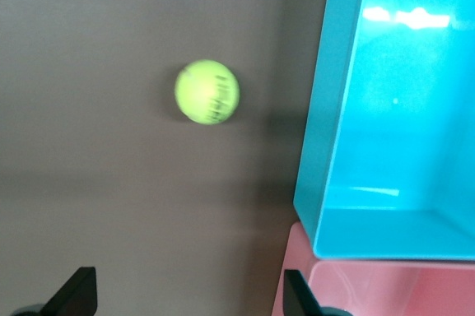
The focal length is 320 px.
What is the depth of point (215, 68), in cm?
32.4
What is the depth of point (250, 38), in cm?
36.0
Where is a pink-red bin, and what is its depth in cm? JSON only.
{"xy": [376, 290], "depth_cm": 50.0}
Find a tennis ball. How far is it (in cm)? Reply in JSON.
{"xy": [206, 91], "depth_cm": 31.8}
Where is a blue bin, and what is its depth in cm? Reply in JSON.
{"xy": [319, 126], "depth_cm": 35.1}
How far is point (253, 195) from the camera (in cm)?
42.7
